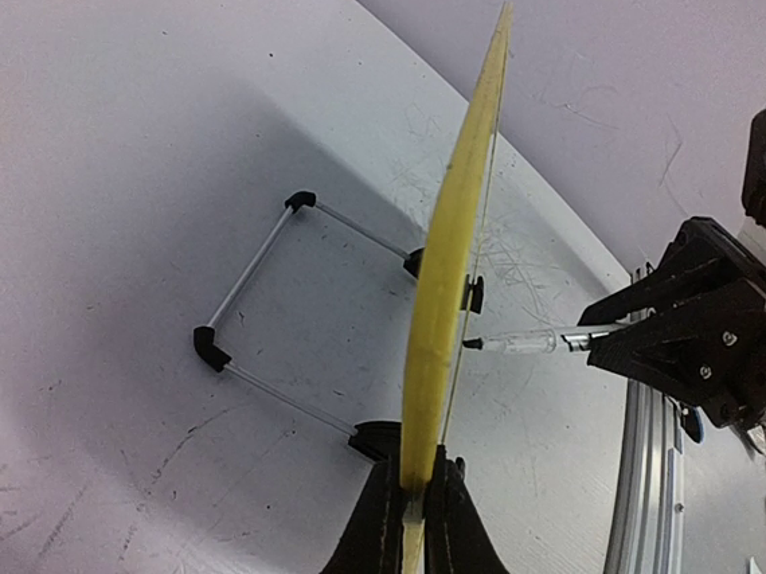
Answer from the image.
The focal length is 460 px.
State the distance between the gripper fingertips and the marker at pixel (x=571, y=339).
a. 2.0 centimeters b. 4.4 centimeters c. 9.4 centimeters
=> c. 9.4 centimeters
